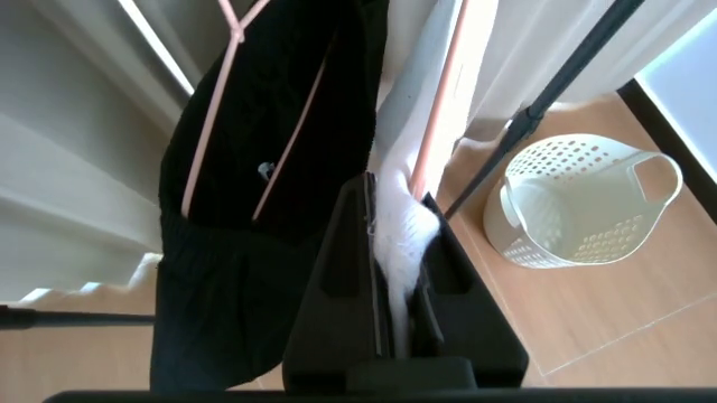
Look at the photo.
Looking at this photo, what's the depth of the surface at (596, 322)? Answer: About 115.3 cm.
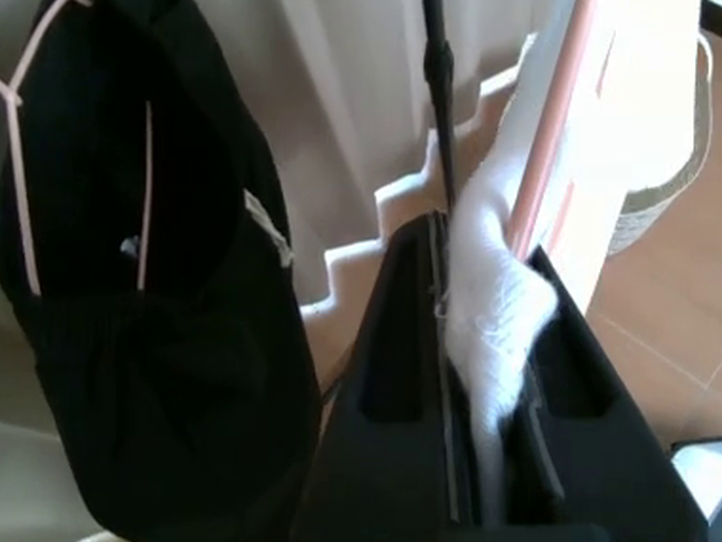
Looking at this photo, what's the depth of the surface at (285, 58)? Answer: About 85.6 cm.
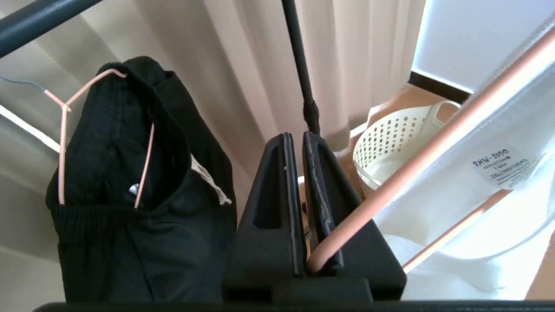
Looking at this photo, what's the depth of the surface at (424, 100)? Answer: About 148.2 cm.
